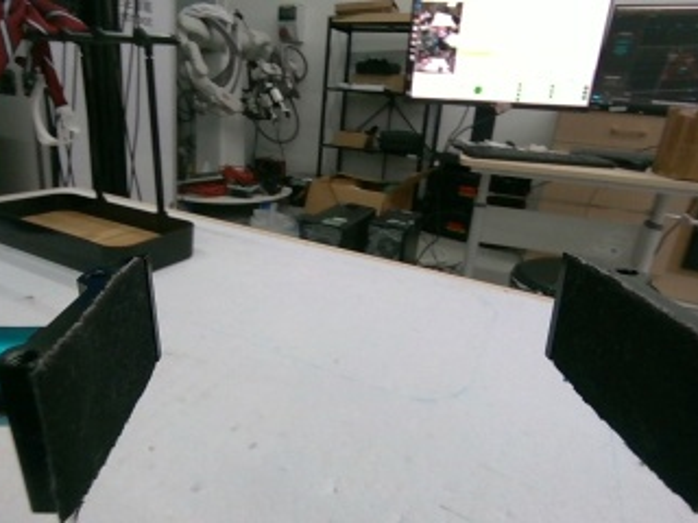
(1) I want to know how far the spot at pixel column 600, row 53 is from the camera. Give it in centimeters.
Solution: About 155.9 centimeters.
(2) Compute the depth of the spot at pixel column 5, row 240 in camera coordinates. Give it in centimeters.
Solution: I'd say 40.9 centimeters.
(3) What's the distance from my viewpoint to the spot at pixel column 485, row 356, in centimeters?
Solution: 31.5 centimeters, roughly.
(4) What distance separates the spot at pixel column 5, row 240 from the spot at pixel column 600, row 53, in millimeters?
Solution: The distance is about 1716 millimeters.
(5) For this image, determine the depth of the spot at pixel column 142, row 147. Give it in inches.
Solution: Looks like 65.9 inches.
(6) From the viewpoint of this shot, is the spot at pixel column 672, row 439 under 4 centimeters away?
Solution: nope
